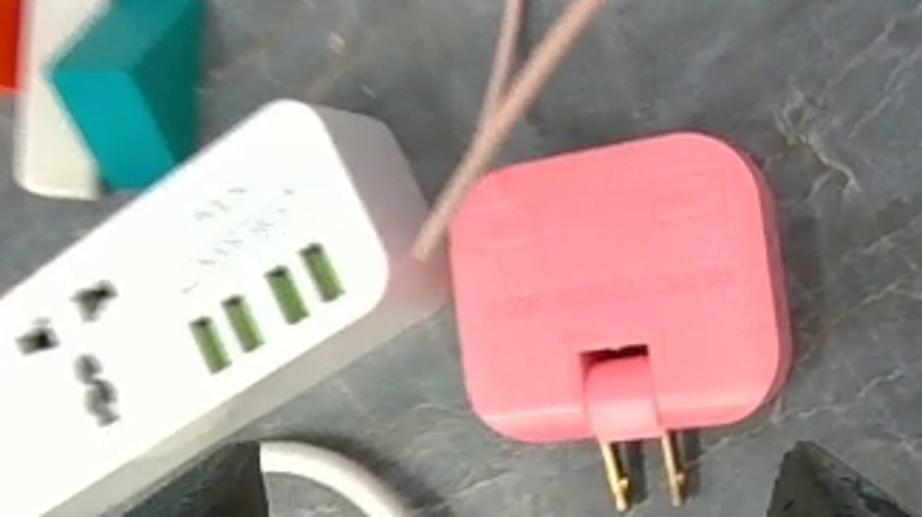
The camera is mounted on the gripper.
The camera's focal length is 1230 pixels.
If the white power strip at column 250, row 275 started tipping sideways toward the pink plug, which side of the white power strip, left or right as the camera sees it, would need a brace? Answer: right
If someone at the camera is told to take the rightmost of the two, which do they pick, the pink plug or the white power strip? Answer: the pink plug
